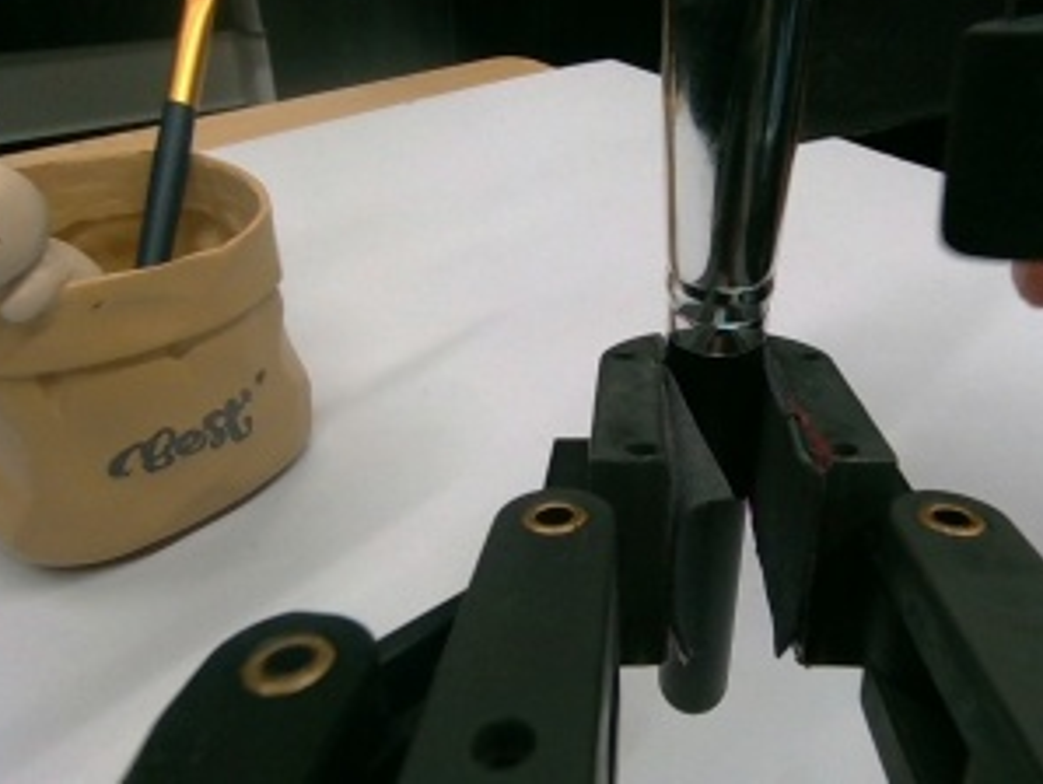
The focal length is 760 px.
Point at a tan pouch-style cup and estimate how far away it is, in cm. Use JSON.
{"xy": [120, 407], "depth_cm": 16.4}
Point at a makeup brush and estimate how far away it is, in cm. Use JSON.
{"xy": [176, 117], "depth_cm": 19.4}
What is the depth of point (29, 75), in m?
1.36
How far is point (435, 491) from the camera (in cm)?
21.9
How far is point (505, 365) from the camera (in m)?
0.27
